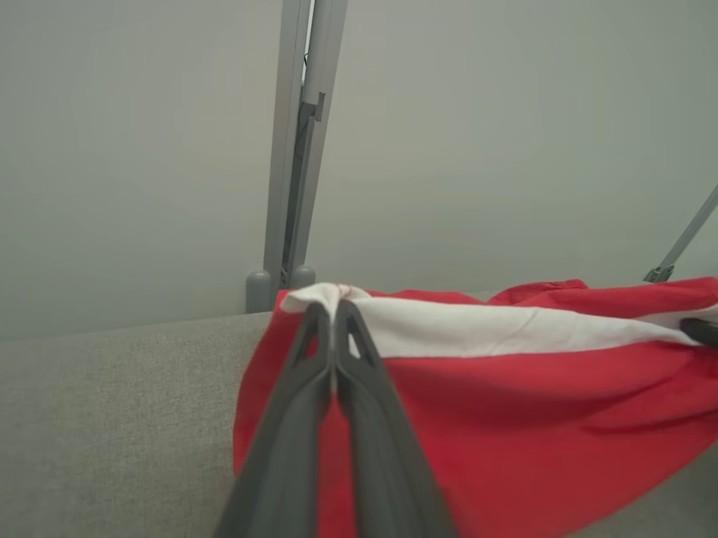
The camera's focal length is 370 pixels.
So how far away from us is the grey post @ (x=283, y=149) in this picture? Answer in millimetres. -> 506
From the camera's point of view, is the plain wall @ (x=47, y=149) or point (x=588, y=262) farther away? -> point (x=588, y=262)
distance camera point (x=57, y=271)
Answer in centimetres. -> 46.7
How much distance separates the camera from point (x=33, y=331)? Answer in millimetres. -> 494
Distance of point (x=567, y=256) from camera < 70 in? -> Yes.
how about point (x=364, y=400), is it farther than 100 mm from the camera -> No.
